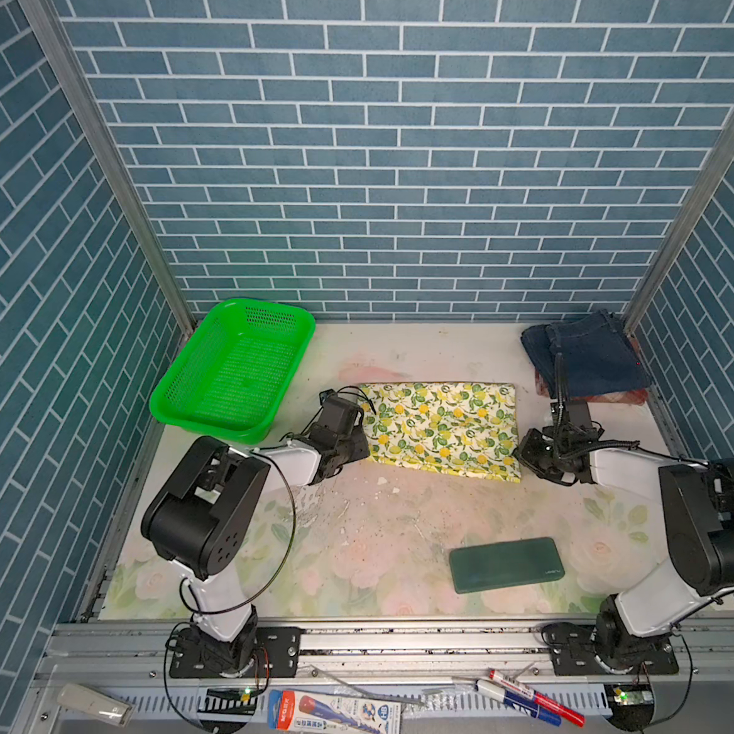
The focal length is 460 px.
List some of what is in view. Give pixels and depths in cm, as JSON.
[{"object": "dark navy skirt", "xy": [596, 354], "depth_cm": 109.4}, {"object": "green plastic basket", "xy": [233, 376], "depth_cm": 112.6}, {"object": "aluminium front rail", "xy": [76, 675], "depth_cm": 74.2}, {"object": "dark green folded cloth", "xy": [533, 560], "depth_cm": 84.2}]
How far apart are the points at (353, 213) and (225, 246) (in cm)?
32.0
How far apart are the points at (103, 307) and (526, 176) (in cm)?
89.9
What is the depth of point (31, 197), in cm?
72.9
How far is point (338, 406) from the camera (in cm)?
78.1
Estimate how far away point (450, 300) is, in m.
1.230
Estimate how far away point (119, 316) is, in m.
0.966
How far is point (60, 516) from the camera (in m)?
0.783
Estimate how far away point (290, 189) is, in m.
0.984
